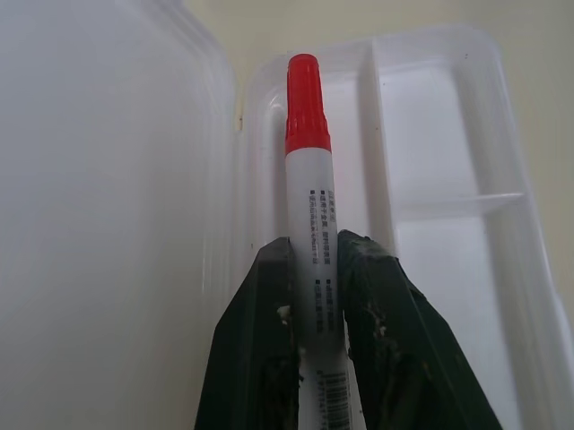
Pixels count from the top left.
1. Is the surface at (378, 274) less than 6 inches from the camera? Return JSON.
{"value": true}
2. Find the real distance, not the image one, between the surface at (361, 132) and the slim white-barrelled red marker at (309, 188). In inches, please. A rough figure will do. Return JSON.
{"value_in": 2}
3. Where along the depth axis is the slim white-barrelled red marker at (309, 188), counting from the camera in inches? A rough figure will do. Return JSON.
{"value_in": 4}
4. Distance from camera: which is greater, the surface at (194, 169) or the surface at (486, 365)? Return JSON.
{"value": "surface at (194, 169)"}
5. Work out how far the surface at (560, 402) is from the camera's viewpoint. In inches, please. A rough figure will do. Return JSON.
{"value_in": 4}
